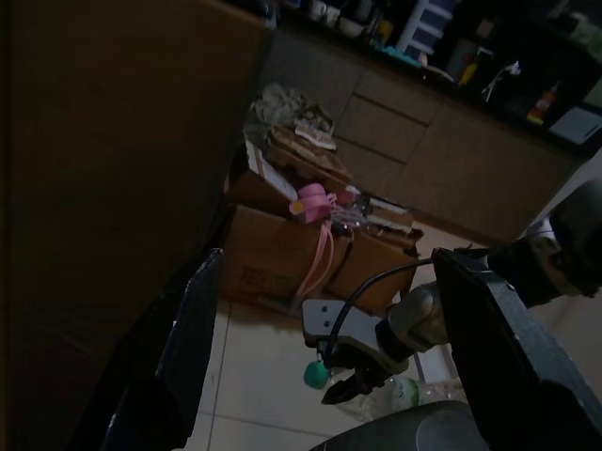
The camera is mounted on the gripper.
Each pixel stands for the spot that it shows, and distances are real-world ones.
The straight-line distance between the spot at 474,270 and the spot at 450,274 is 7 millimetres.
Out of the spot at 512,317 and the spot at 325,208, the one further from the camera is the spot at 325,208.
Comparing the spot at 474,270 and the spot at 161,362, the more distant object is the spot at 474,270.
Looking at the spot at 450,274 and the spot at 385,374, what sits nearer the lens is the spot at 450,274.
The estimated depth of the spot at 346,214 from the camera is 1228 millimetres.
